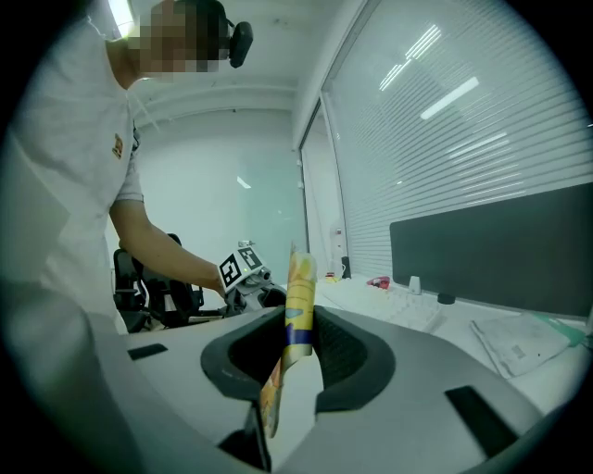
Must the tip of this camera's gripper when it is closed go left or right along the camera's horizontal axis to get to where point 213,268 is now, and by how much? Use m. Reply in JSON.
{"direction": "left", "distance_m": 0.203}

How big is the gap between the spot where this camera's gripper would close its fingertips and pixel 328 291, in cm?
42.2

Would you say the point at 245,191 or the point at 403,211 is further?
the point at 245,191

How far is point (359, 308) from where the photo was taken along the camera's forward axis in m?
0.323

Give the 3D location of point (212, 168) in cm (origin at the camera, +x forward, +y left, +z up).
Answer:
(170.9, 123.7, 99.7)

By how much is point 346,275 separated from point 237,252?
575 millimetres

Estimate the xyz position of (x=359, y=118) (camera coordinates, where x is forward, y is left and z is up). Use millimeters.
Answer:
(622, -348, 687)

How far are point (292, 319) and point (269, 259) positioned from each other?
1733 millimetres

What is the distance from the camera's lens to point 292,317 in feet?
0.316

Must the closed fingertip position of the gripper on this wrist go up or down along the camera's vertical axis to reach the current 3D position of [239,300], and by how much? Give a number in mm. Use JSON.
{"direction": "down", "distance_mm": 74}

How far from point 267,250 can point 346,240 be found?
1.159m

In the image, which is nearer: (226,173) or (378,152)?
(378,152)

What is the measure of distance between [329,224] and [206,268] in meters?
1.973

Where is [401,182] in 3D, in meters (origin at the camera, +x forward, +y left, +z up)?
(0.458, -0.406, 0.215)

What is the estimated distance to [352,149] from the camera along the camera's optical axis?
2.406 ft

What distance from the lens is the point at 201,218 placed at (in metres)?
1.669

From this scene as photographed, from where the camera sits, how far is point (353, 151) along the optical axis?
730 millimetres

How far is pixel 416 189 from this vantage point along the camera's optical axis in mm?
399

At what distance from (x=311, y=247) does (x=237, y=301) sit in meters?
1.630

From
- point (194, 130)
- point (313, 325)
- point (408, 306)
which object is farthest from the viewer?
point (194, 130)

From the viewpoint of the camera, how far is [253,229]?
176.3 centimetres

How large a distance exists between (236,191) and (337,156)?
139.9 centimetres

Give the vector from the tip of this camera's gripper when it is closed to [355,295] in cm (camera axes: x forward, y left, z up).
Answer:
(28.9, -18.2, -12.8)

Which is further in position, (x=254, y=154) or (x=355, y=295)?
(x=254, y=154)

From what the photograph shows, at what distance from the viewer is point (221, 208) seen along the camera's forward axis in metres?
1.715

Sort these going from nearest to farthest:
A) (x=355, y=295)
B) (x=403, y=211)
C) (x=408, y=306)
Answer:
(x=408, y=306) → (x=355, y=295) → (x=403, y=211)

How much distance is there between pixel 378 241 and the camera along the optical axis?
2.011 feet
